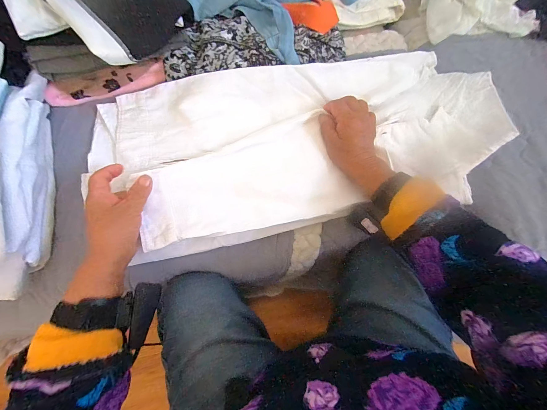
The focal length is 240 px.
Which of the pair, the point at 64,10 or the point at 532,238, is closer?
the point at 64,10

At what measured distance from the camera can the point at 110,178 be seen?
318mm

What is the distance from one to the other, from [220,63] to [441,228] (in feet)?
1.256

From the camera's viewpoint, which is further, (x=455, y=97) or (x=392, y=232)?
(x=455, y=97)

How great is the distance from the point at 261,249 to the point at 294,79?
0.275 metres

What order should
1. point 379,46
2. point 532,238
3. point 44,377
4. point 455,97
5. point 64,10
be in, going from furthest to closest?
point 379,46, point 455,97, point 532,238, point 64,10, point 44,377

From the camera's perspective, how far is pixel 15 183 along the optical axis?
11.14 inches

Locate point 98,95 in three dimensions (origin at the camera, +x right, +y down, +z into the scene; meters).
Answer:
(-0.283, -0.178, 0.386)

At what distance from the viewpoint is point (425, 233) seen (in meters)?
0.264

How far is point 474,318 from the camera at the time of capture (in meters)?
0.214

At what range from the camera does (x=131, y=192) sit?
297 millimetres

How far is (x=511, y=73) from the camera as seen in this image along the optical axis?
1.415 ft

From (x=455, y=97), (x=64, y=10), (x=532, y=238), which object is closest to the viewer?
(x=64, y=10)

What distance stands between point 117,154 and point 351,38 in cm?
46.6

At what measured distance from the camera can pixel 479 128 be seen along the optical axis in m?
0.380

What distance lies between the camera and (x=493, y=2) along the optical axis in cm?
44.1

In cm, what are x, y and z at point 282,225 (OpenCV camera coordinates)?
(1.4, 3.1, 35.5)

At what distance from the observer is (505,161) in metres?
0.385

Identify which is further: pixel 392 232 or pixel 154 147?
pixel 154 147

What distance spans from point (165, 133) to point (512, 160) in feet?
1.841

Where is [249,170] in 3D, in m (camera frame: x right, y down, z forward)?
(-0.037, -0.053, 0.364)

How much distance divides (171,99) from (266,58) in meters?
0.165

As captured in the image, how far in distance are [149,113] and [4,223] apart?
0.748 feet
